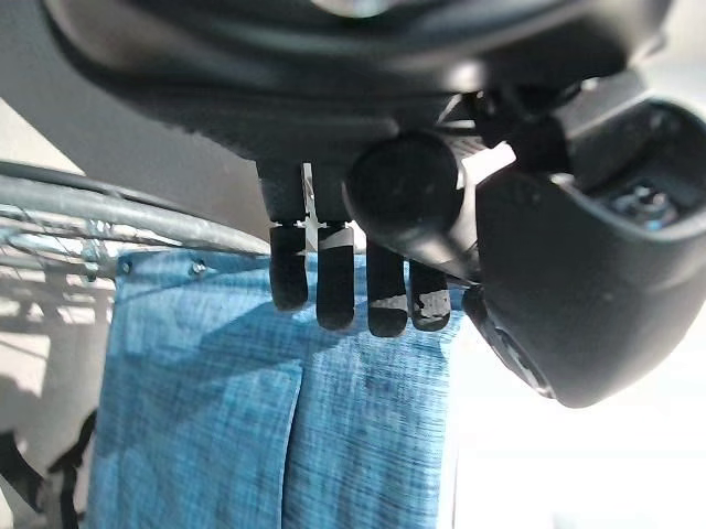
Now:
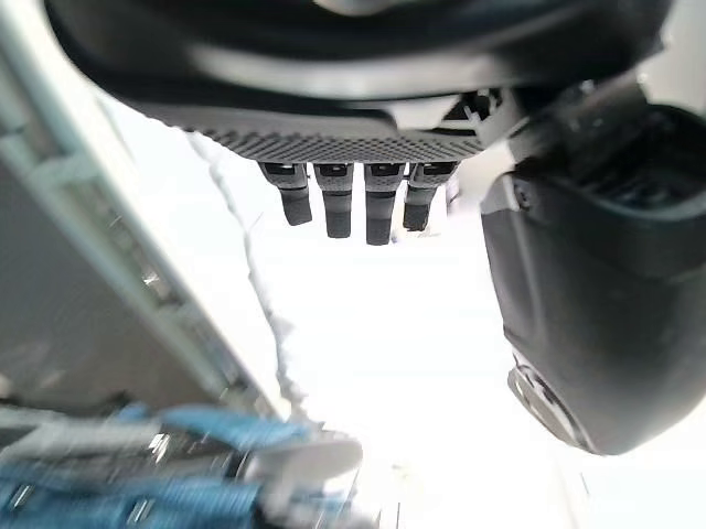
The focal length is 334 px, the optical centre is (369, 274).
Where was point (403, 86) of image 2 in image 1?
moved
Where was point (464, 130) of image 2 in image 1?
on the gripper
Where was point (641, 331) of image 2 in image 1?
on the gripper
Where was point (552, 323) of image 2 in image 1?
on the gripper
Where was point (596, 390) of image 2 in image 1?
on the gripper
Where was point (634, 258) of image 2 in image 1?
on the gripper
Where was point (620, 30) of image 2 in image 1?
on the gripper
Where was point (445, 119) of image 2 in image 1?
on the gripper
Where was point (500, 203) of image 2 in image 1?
on the gripper
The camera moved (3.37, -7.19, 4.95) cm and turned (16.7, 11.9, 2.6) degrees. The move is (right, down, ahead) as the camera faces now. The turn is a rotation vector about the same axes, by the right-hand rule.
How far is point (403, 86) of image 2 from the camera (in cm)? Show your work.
In image 1: it moved, so can't triangulate
Estimated depth ~ 5.0 cm
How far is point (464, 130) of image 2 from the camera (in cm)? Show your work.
In image 1: it moves with the camera, so can't triangulate
Estimated depth ~ 6.2 cm
